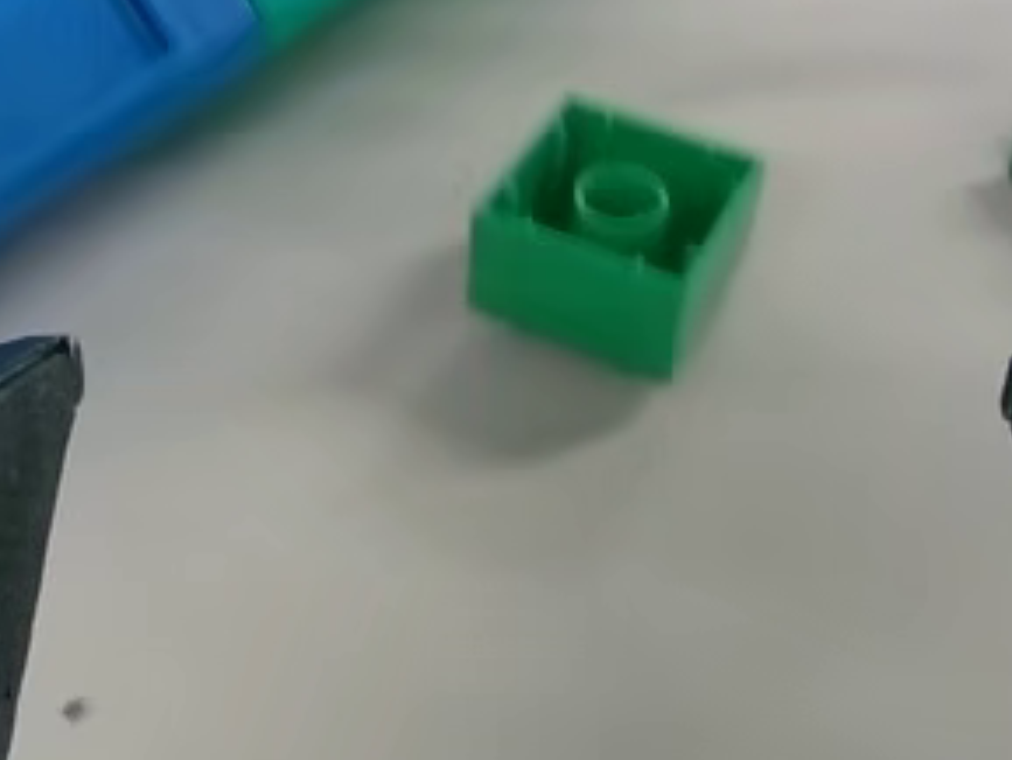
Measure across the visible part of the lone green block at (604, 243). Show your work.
Physical size ≈ 3.4 cm
Edges: (564, 343), (651, 128)
Size in the image = √((651 − 564)² + (343 − 128)²) = 232 px
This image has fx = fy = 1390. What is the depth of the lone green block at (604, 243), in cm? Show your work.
Depth = focal length × physical size ÷ size in the image = 1390 × 3.4 ÷ 232 = 20.4 cm
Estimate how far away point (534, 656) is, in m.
0.160
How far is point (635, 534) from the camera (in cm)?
17.3
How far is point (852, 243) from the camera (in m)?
0.213
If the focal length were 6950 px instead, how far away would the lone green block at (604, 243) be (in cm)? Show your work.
Depth = focal length × physical size ÷ size in the image = 6950 × 3.4 ÷ 232 = 101.9 cm
